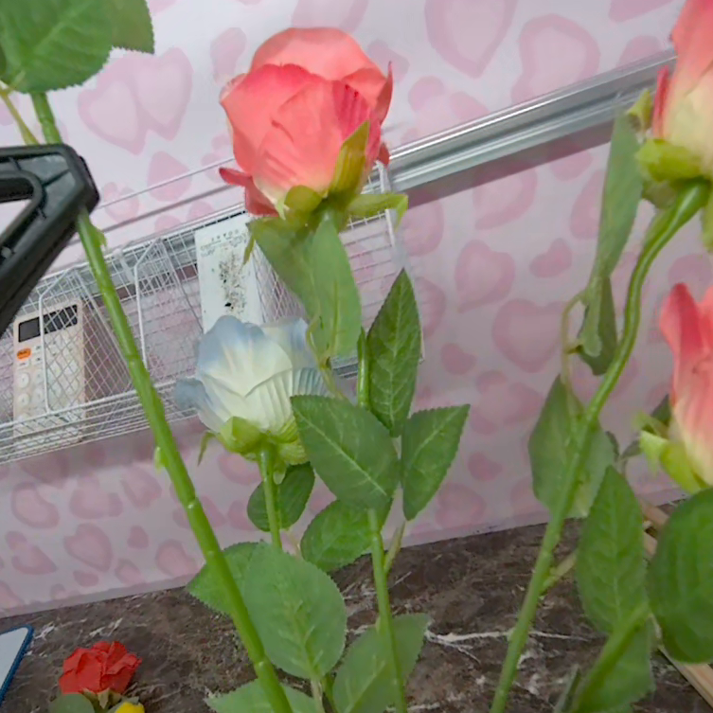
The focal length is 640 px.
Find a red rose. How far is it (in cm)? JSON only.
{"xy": [97, 671], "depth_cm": 66.2}
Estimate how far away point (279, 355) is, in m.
0.292
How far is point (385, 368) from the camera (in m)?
0.240
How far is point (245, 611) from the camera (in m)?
0.234
